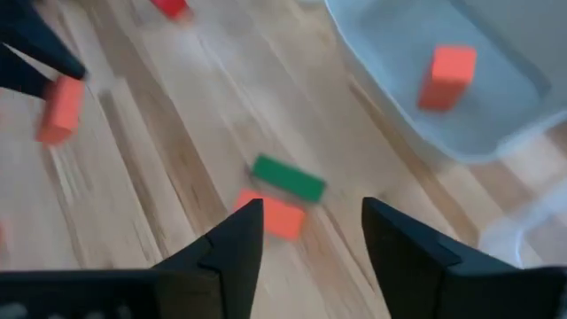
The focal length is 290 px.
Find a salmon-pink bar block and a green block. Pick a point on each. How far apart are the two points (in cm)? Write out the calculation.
Salmon-pink bar block: pixel (64, 98), depth ≈ 23.4 cm
Green block: pixel (275, 172), depth ≈ 29.0 cm
Offset across the image ≈ 18.3 cm
Depth offset = 29.0 - 23.4 = 5.6 cm
Total distance = sqrt(offset across the image^2 + depth offset^2) = sqrt(18.3^2 + 5.6^2) = 19.1 cm
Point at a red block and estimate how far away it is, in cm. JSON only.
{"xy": [449, 75], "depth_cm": 22.4}
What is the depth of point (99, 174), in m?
0.351
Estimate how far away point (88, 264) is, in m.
0.326
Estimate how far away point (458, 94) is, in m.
0.242
